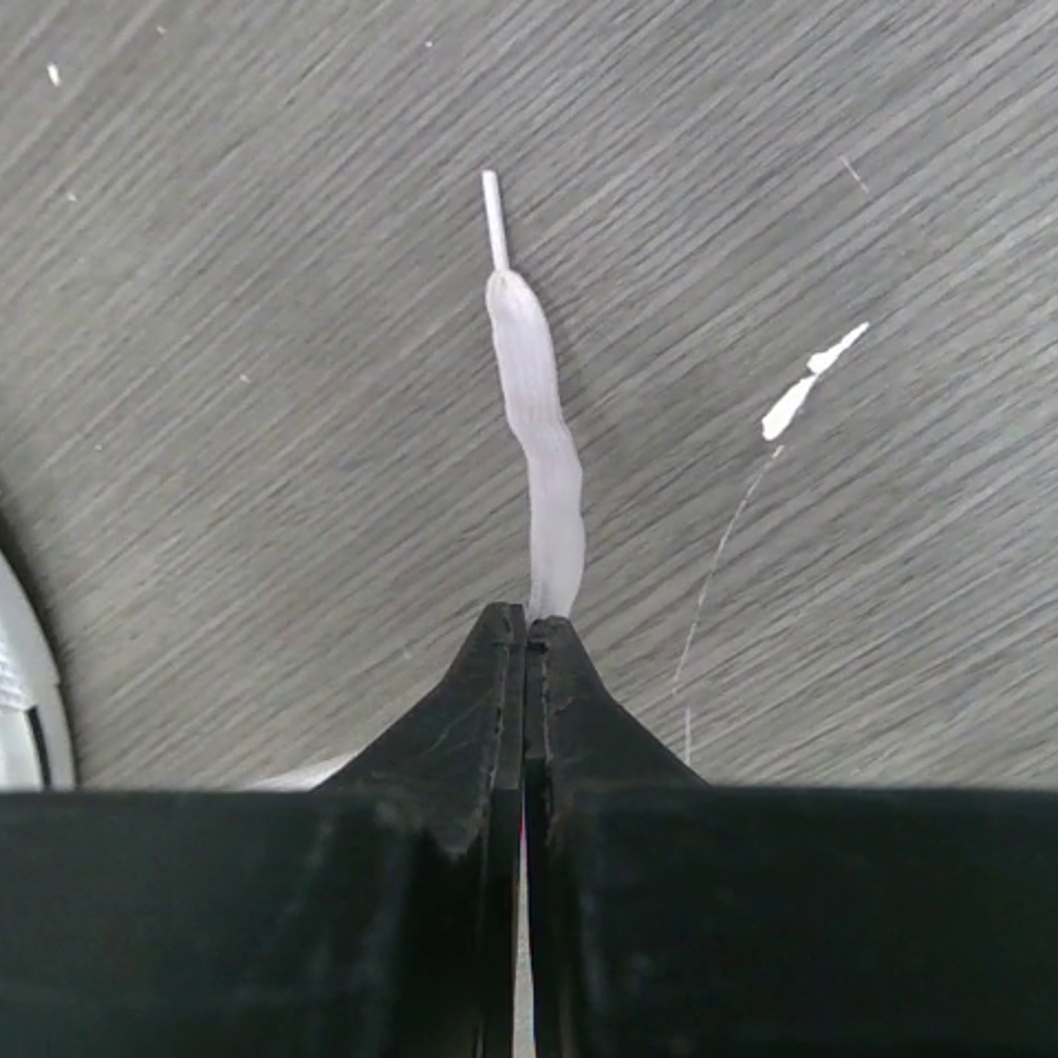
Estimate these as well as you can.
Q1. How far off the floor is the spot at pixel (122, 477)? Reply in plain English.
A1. Its height is 0cm.

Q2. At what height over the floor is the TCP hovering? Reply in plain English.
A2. I'd estimate 4cm.

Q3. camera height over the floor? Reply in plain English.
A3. It's 18cm up.

